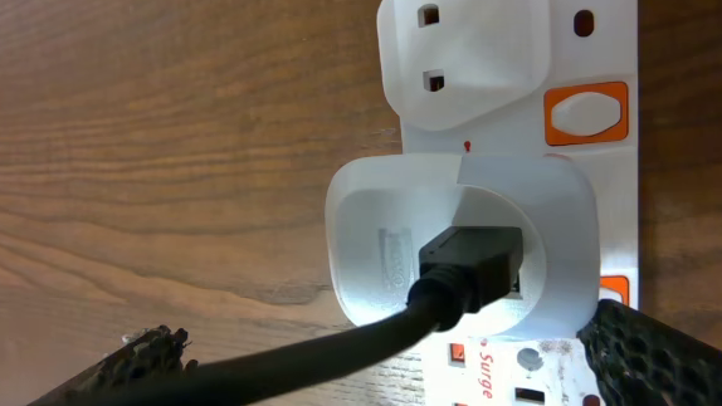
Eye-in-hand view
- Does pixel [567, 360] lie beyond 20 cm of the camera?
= no
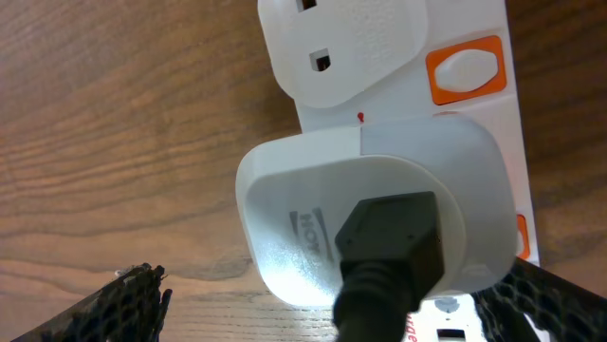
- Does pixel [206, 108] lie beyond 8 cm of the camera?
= yes
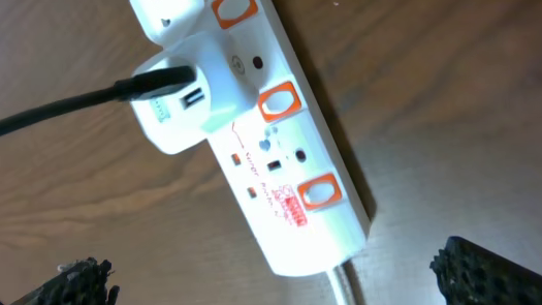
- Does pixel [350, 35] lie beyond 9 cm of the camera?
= yes
